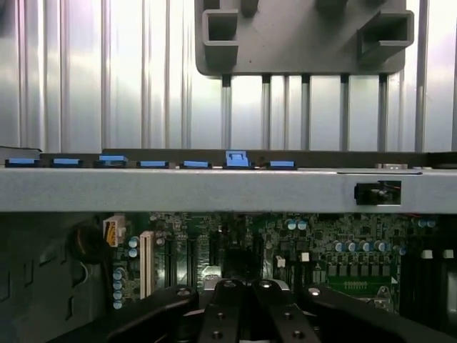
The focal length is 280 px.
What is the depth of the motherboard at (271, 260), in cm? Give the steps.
Real size ≈ 27.2 cm
Opposite edges: (113, 259), (399, 262)
Size in pixels = sqrt((399 - 113)^2 + (262 - 259)^2) = 286 px
Distance from the camera = focal length * real size / size in pixels = 280 * 27.2 / 286 = 26.6 cm
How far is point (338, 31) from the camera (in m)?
0.27
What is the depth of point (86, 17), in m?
0.27
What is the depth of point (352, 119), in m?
0.28
